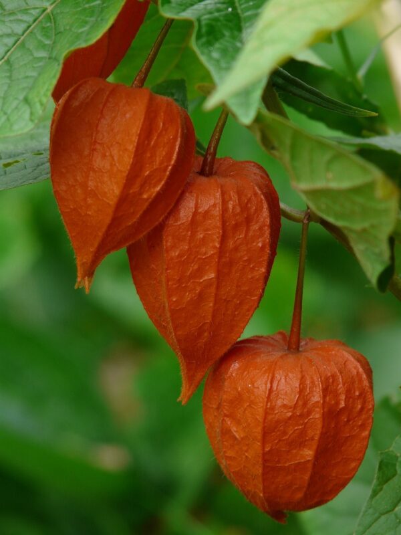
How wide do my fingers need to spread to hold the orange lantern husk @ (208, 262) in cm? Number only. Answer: 3.1
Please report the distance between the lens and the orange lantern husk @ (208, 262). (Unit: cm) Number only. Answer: 29.1
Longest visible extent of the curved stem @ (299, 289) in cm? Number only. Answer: 3.4
